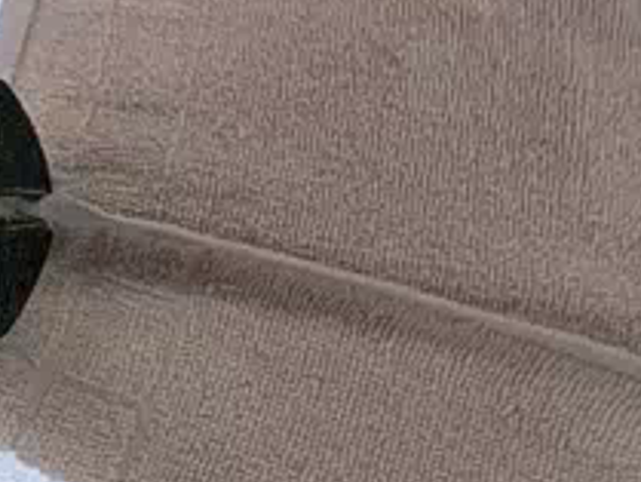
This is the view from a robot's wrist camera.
What's the camera's distance to the spot at pixel <492, 158>?
That's 0.202 m.
How far apart, point to point, are the spot at pixel <65, 351> and the spot at pixel <492, 158>?
roughly 0.139 m
What depth would a depth sensor at the camera report for the spot at pixel <363, 409>?
Roughly 0.188 m.
Camera-to-spot at pixel <314, 403> range?
0.188 m.
Is the spot at pixel <418, 148> less than 0.3 m away from where the picture was taken?
yes
I'd like to know the distance between the spot at pixel <418, 148> and the spot at pixel <299, 72>.
About 0.045 m, straight-line.
So how far away from us is the spot at pixel <299, 72> in this picture?
I'd say 0.209 m.
What is the Euclidean distance between the spot at pixel <314, 403> and the spot at pixel <75, 299>?
Roughly 0.077 m.
